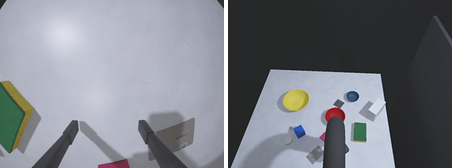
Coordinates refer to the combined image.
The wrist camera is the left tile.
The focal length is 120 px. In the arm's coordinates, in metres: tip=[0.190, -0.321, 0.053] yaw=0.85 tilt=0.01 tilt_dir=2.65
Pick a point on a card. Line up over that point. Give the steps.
Card: at (176, 136)
Spot straight below the gripper: (108, 122)
Offset right in the image ≈ 0.104 m
Offset up in the image ≈ -0.032 m
Image right, in the arm's axes = (cos(yaw), sin(yaw)) = (cos(0.85), sin(0.85)) = (0.660, 0.751)
Image up, in the arm's axes = (-sin(yaw), cos(yaw)) = (-0.751, 0.660)
Move = offset right × image right + offset up × image up = 0.104 × (0.660, 0.751) + (-0.032) × (-0.751, 0.660) = (0.093, 0.057) m
New position = tip + move = (0.190, -0.321) + (0.093, 0.057) = (0.283, -0.264) m
Distance to move = √(0.093² + 0.057²) = 0.109 m
Already lined up (within 0.02 m)? 0.109 ≥ 0.02, so no
